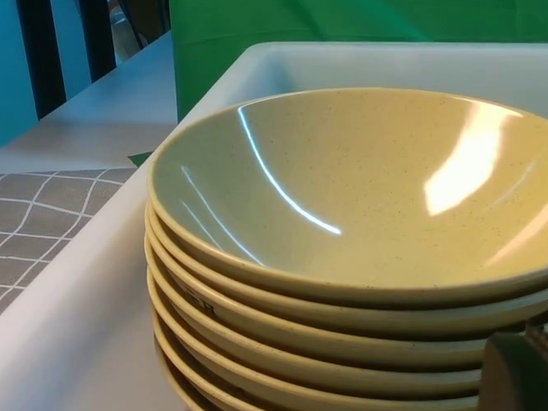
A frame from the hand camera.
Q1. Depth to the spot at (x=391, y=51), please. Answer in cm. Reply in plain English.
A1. The spot at (x=391, y=51) has a depth from the camera of 66.6 cm.

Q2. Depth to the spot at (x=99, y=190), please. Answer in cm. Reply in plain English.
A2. The spot at (x=99, y=190) has a depth from the camera of 78.0 cm.

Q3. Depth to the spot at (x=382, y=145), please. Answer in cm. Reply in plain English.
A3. The spot at (x=382, y=145) has a depth from the camera of 46.0 cm.

